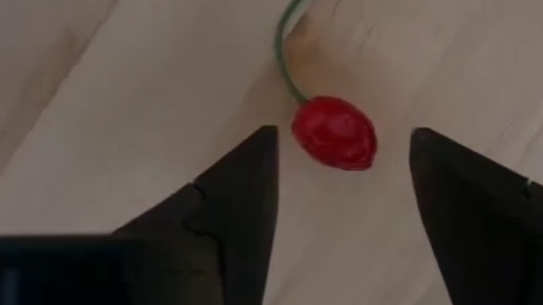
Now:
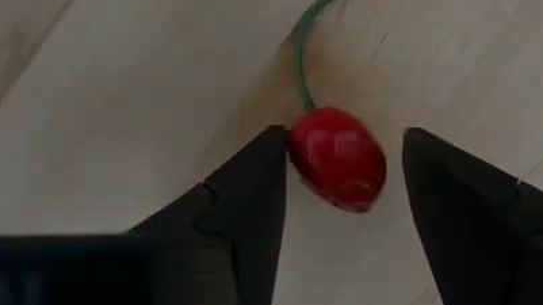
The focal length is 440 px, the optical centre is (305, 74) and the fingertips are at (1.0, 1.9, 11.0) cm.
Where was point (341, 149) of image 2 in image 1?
[336, 127]
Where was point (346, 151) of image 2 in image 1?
[340, 128]
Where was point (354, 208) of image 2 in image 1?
[350, 169]
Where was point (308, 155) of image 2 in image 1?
[306, 134]
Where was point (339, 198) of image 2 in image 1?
[336, 163]
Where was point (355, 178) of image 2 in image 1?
[350, 147]
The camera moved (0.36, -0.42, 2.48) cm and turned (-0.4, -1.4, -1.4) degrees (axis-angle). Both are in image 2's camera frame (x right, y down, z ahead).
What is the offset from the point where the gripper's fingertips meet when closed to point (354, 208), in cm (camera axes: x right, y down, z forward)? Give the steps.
Same point in image 1: (350, 169)
Lens distortion: small
Without the rotation = (350, 169) rotated by (0.4, 1.4, 1.4) degrees = (359, 167)
Disparity in y = 167 - 208 = -41 px
Pixels from centre = 167 - 74 = 93 px
Depth = (focal length · move down - pixels from centre · move ahead) / disparity = (440 · (-0.42) - 93 · 2.48) / (-41) = (-184.8 - 230.64) / (-41) = -415.44 / (-41) = 10.1 cm
Right of the camera = (x - centre x) · depth / focal length = (354 - 305) · 10.1 / 440 = 1.1 cm
Down from the camera = (y - centre y) · depth / focal length = (208 - 74) · 10.1 / 440 = 3.1 cm
Offset = (right, down, depth) - fingertips = (1.1, 3.1, 10.1) - (1.0, 1.9, 11.0) = (0.1, 1.2, -0.9) cm
Between the fingers? yes
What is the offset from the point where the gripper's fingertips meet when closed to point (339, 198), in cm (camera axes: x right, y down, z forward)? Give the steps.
Same point in image 1: (336, 163)
Lens distortion: small
Without the rotation = (336, 163) rotated by (0.4, 1.4, 1.4) degrees = (345, 161)
Disparity in y = 161 - 198 = -37 px
Pixels from centre = 161 - 74 = 87 px
Depth = (focal length · move down - pixels from centre · move ahead) / disparity = (440 · (-0.42) - 87 · 2.48) / (-37) = (-184.8 - 215.76) / (-37) = -400.56 / (-37) = 10.8 cm
Right of the camera = (x - centre x) · depth / focal length = (339 - 305) · 10.8 / 440 = 0.8 cm
Down from the camera = (y - centre y) · depth / focal length = (198 - 74) · 10.8 / 440 = 3.0 cm
Offset = (right, down, depth) - fingertips = (0.8, 3.0, 10.8) - (1.0, 1.9, 11.0) = (-0.2, 1.1, -0.2) cm
Between the fingers? maybe
